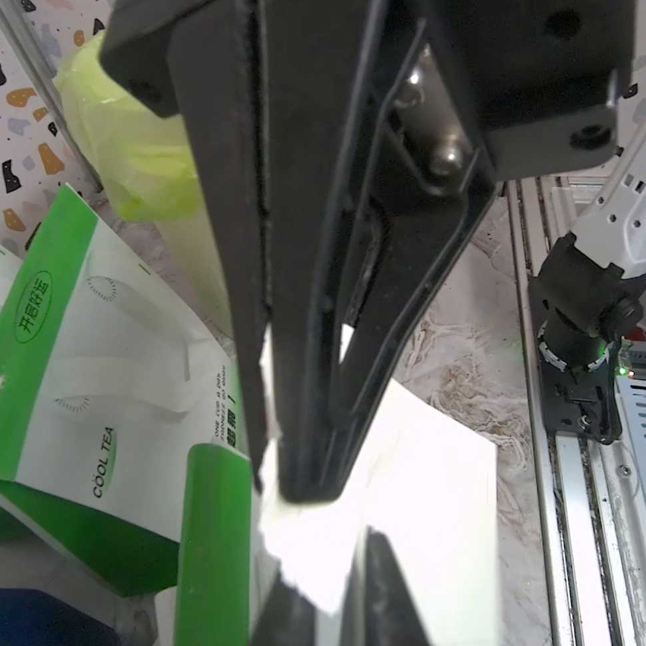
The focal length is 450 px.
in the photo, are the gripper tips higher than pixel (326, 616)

yes

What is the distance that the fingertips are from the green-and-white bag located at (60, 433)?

22.3 cm

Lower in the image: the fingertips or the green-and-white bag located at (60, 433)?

the fingertips

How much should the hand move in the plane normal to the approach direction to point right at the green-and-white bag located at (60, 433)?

left 15.9 cm, down 8.6 cm

